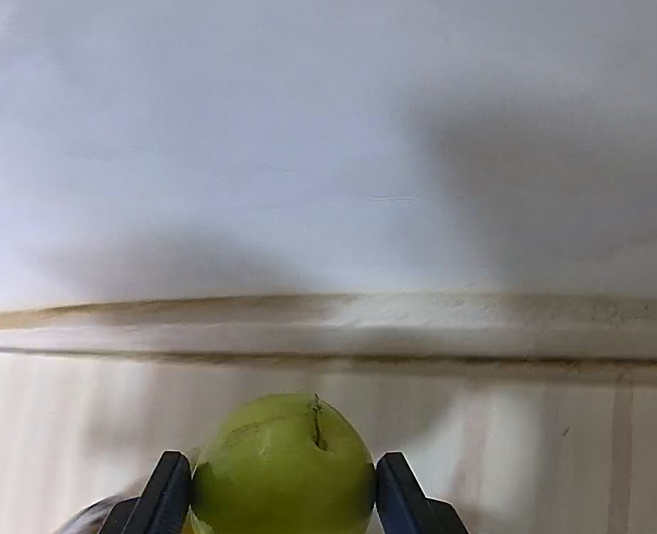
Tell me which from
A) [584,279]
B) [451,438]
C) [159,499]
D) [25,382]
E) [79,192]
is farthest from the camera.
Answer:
[25,382]

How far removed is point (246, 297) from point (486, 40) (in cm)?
15.0

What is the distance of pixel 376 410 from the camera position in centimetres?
19.6

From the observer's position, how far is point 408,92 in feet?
0.32

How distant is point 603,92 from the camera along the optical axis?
0.08 meters

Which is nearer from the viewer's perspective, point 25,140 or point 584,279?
point 25,140

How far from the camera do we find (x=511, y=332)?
0.18 m

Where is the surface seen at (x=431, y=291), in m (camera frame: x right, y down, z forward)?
(0.042, 0.009, 0.175)

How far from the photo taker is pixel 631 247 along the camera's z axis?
13.3cm

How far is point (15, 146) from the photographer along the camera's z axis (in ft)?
0.36

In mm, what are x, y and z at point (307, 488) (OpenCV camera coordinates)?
(-4, 49, 89)

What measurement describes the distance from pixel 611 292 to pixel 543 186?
79mm

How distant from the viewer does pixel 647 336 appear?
16.3cm

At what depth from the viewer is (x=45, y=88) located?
92 mm

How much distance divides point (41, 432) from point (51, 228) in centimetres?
16.5

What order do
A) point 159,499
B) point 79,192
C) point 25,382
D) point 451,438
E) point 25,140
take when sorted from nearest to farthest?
1. point 159,499
2. point 25,140
3. point 79,192
4. point 451,438
5. point 25,382

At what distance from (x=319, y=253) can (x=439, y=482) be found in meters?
0.11

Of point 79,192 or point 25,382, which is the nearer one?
point 79,192

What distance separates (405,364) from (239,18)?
166mm

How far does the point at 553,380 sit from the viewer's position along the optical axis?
0.18 m

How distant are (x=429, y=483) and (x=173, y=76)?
0.18 metres

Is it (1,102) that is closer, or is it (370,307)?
(1,102)

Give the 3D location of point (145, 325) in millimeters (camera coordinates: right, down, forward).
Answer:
(-97, 29, 218)
